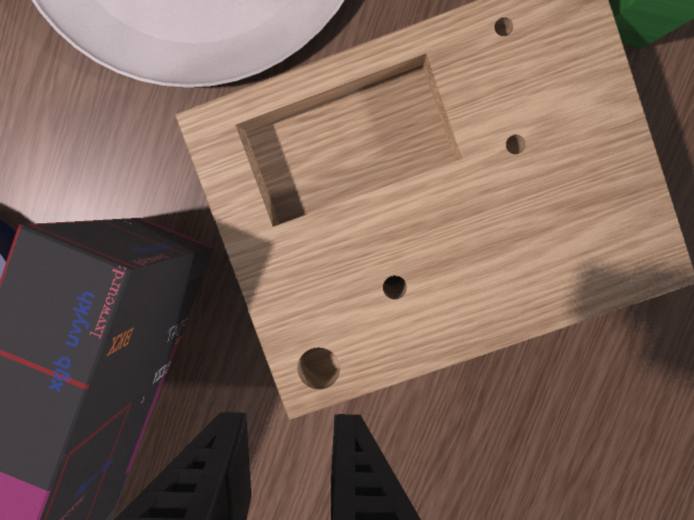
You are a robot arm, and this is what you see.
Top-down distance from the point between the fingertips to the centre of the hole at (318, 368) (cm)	2.5
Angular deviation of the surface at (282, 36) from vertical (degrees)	70
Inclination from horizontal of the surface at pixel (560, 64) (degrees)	0
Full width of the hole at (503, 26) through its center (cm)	0.7
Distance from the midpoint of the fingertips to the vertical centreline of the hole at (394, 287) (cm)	2.5
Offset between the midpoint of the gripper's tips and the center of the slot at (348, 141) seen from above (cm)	6.7
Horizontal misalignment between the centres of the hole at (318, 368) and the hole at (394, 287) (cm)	4.5
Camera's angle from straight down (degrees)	6
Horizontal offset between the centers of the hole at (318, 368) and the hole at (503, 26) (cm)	15.1
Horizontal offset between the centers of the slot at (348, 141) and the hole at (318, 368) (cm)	9.1
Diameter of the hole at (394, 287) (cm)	1.0
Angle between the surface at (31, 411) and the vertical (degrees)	90
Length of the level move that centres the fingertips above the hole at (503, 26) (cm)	12.7
